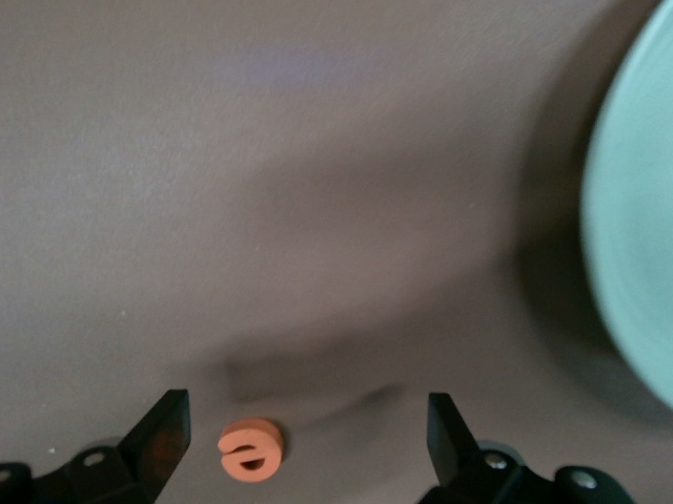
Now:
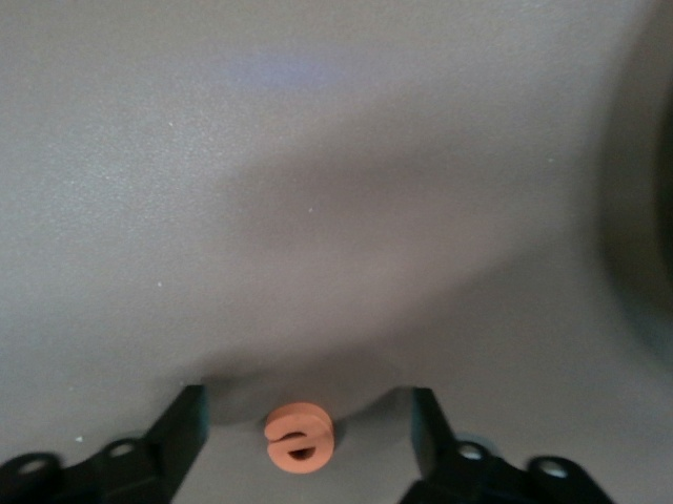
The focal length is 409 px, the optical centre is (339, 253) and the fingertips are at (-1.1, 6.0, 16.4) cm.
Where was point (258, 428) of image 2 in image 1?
[214, 441]
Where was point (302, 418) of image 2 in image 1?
[252, 432]
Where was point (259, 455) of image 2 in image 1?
[214, 465]
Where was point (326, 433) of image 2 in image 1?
[274, 446]
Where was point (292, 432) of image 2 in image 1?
[243, 445]
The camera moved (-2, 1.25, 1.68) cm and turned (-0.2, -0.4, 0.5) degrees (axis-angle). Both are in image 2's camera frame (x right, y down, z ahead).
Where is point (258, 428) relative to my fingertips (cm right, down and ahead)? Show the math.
Same point in image 1: (214, 441)
Lens distortion: small
With the camera's turn undone = (214, 441) rotated by (0.2, 0.4, -0.5) degrees = (219, 440)
Shift in x = 219 - 258 = -39 px
Pixels from centre = 219 - 339 = -120 px
Depth = (focal length * move right - pixels from centre * move ahead) / shift = (409 * (-2) - (-120) * 1.68) / (-39) = (-818 - (-201.6)) / (-39) = -616.4 / (-39) = 15.8 cm
Right of the camera = (x - centre x) * depth / focal length = (258 - 339) * 15.8 / 409 = -3.1 cm
Down from the camera = (y - centre y) * depth / focal length = (428 - 253) * 15.8 / 409 = 6.8 cm
From the fingertips = (right, down, depth) - fingertips = (-3.1, 6.8, 15.8) - (-1.1, 6.0, 16.4) = (-2.0, 0.8, -0.6) cm
Between the fingers? maybe
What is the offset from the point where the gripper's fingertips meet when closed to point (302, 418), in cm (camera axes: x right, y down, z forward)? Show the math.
Same point in image 1: (252, 432)
Lens distortion: small
With the camera's turn undone = (252, 432) rotated by (0.2, 0.4, -0.5) degrees = (257, 431)
Shift in x = 257 - 302 = -45 px
Pixels from centre = 257 - 339 = -82 px
Depth = (focal length * move right - pixels from centre * move ahead) / shift = (409 * (-2) - (-82) * 1.68) / (-45) = (-818 - (-137.76)) / (-45) = -680.24 / (-45) = 15.1 cm
Right of the camera = (x - centre x) * depth / focal length = (302 - 339) * 15.1 / 409 = -1.4 cm
Down from the camera = (y - centre y) * depth / focal length = (418 - 253) * 15.1 / 409 = 6.1 cm
From the fingertips = (right, down, depth) - fingertips = (-1.4, 6.1, 15.1) - (-1.1, 6.0, 16.4) = (-0.3, 0.1, -1.3) cm
Between the fingers? yes
